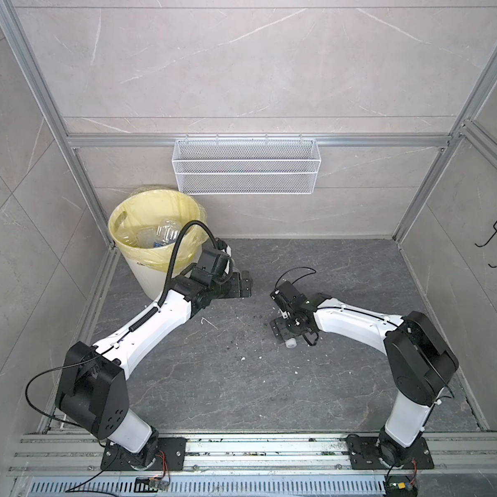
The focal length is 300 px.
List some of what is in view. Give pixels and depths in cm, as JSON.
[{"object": "white wire mesh basket", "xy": [217, 158], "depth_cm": 99.9}, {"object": "aluminium base rail", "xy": [41, 467], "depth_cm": 73.4}]
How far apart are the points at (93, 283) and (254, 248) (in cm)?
63.2
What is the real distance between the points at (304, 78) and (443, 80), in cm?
38.5
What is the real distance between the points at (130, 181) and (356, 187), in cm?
80.9
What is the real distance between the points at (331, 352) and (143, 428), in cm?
57.4
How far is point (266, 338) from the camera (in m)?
0.953
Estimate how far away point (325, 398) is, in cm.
84.2
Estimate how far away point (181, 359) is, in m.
0.911
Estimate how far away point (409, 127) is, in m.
0.921
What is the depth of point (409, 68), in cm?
80.3
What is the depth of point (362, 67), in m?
0.798
